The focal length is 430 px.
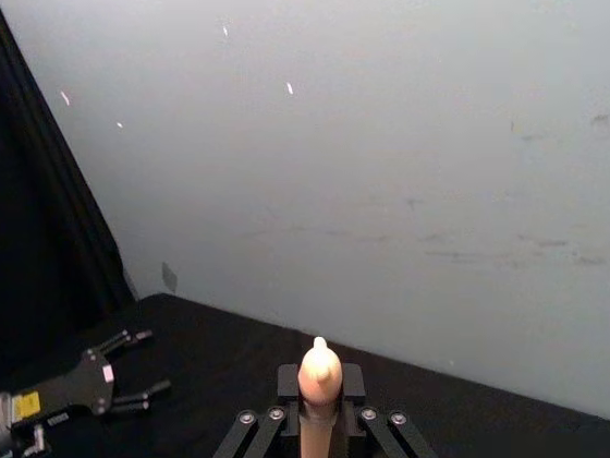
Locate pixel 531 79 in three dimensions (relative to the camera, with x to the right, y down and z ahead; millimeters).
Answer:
(176, -117, 337)

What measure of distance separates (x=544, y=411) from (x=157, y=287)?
31.65 inches

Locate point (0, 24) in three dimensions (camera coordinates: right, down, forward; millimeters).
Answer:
(-621, -417, 871)

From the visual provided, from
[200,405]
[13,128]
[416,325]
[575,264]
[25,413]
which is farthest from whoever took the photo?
[13,128]

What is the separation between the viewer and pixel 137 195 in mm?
850

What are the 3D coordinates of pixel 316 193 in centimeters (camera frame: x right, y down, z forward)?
(1.4, -4.4, 53.6)

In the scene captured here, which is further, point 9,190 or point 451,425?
point 9,190

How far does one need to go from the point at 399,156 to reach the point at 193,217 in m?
0.428

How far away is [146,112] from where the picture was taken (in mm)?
705

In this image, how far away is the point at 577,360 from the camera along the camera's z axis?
1.328 feet

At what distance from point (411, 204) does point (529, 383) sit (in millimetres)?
227

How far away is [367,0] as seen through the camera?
0.395m

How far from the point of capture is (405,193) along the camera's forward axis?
17.84 inches

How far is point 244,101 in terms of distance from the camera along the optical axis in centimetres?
55.1

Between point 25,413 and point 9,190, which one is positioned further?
point 9,190

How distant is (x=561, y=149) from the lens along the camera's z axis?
1.124ft

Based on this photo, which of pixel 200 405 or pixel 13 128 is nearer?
pixel 200 405

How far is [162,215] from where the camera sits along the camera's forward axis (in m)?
0.819

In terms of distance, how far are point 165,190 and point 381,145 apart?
0.464 m

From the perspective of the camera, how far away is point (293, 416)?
13.5cm

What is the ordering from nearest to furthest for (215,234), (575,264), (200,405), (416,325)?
(575,264) < (416,325) < (200,405) < (215,234)

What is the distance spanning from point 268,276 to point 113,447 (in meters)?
0.311

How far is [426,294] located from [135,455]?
0.397 meters
